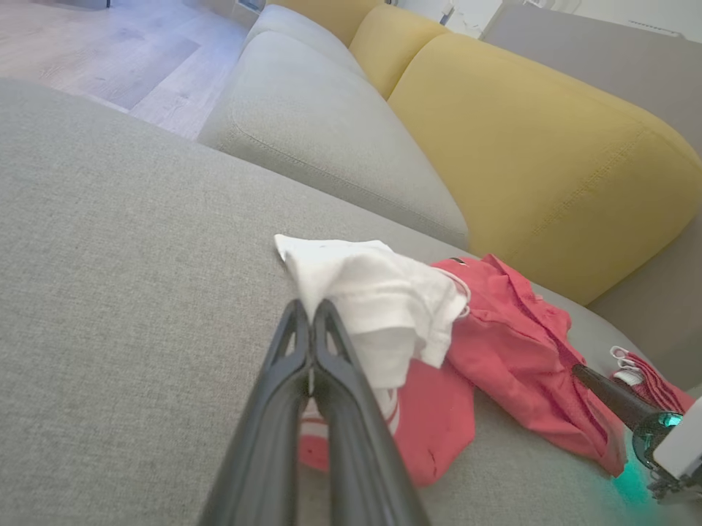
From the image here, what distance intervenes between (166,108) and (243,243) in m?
1.235

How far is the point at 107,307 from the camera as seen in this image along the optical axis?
0.179 m

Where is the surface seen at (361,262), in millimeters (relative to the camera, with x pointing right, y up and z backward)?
(3, 0, -112)

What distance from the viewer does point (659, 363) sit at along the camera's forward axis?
29.77 inches

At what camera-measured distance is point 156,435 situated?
150 millimetres

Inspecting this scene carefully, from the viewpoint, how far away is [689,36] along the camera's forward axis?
1.180 metres

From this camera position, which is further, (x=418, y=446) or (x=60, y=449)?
(x=418, y=446)

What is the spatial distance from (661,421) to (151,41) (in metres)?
2.166

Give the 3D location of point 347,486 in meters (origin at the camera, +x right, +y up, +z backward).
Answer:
(0.000, -0.036, -0.056)

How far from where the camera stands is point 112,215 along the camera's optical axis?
0.227m

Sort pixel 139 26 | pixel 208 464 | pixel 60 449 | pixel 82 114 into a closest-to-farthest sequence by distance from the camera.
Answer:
pixel 60 449
pixel 208 464
pixel 82 114
pixel 139 26

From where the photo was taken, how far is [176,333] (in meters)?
0.189

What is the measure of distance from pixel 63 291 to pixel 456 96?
1175 millimetres

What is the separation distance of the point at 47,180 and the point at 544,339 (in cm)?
39.7

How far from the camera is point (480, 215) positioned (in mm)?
845

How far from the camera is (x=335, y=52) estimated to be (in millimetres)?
1712

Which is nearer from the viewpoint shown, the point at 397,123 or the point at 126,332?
the point at 126,332

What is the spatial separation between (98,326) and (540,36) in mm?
1713

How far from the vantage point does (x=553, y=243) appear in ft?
2.444

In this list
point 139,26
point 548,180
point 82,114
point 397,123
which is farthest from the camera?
point 139,26

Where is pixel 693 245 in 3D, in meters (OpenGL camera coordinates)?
(0.676, 0.034, -0.759)

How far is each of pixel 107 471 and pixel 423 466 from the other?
0.491 feet

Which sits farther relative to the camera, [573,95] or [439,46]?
[439,46]
